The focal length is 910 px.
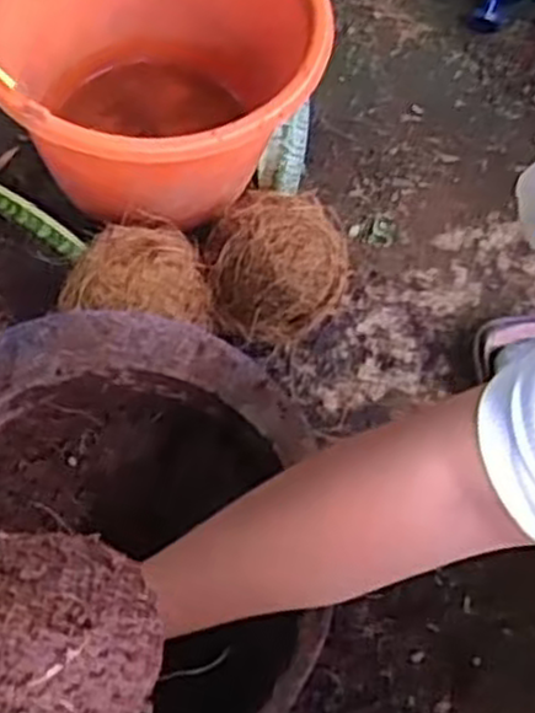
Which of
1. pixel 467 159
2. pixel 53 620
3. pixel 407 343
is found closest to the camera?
pixel 53 620

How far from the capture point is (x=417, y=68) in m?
0.91

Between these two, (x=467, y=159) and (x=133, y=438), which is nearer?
(x=133, y=438)

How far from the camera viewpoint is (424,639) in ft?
2.29

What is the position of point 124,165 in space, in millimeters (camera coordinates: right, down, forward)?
(-104, -140, 649)

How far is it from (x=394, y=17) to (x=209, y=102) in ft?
0.73

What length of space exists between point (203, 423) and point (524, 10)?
58.6cm

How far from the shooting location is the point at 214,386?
559 mm

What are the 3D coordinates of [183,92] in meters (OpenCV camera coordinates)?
(-0.081, -0.256, 0.861)

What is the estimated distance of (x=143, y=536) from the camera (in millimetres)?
622

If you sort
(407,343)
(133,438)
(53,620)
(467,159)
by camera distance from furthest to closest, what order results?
(467,159) → (407,343) → (133,438) → (53,620)

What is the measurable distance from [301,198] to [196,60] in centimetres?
20.9

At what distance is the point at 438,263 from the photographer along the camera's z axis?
82.2cm

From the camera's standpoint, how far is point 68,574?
30.9 cm

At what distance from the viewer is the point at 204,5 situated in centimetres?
79.7

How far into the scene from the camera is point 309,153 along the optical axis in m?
0.86

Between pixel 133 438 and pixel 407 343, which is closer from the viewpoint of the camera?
pixel 133 438

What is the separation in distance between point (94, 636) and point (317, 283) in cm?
45.1

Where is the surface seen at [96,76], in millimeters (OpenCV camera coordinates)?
(-164, -269, 846)

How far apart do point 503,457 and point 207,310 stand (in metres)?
0.38

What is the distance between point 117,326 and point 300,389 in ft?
0.85

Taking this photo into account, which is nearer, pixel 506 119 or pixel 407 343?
pixel 407 343

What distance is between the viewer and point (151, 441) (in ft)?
1.99
